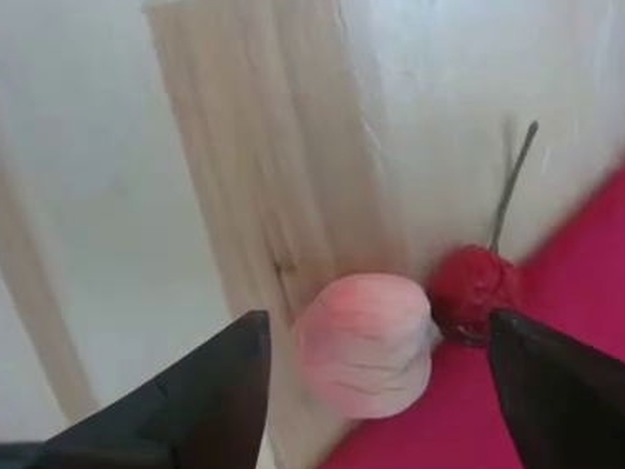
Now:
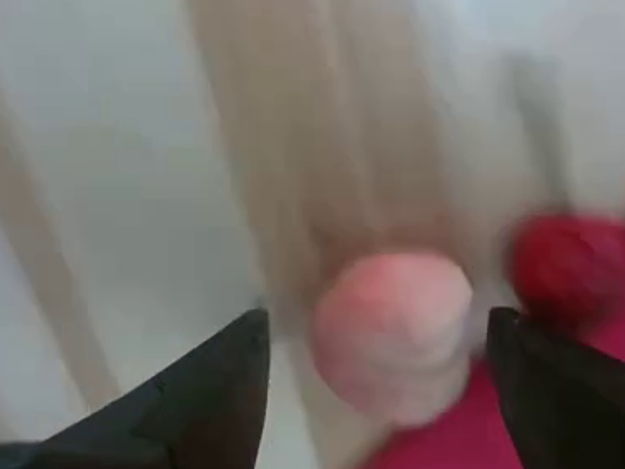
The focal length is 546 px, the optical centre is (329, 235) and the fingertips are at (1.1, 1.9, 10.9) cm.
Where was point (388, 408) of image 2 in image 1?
[356, 403]
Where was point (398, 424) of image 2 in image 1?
[364, 418]
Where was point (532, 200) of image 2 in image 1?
[452, 237]
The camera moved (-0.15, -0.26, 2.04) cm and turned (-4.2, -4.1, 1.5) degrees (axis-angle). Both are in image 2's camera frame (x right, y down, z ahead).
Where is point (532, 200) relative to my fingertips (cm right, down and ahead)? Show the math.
Same point in image 1: (452, 237)
Lens distortion: small
Without the rotation = (452, 237) rotated by (4.2, 4.1, -1.5) degrees = (494, 193)
Shift in x = 494 - 532 = -38 px
Pixels from centre = 494 - 329 = 165 px
Depth = (focal length * move right - pixels from centre * move ahead) / shift = (546 * (-0.15) - 165 * 2.04) / (-38) = (-81.9 - 336.6) / (-38) = -418.5 / (-38) = 11.0 cm
Right of the camera = (x - centre x) * depth / focal length = (532 - 329) * 11.0 / 546 = 4.1 cm
Down from the camera = (y - centre y) * depth / focal length = (200 - 235) * 11.0 / 546 = -0.7 cm
From the fingertips = (right, down, depth) - fingertips = (4.1, -0.7, 11.0) - (1.1, 1.9, 10.9) = (3.0, -2.6, 0.1) cm
Between the fingers? no
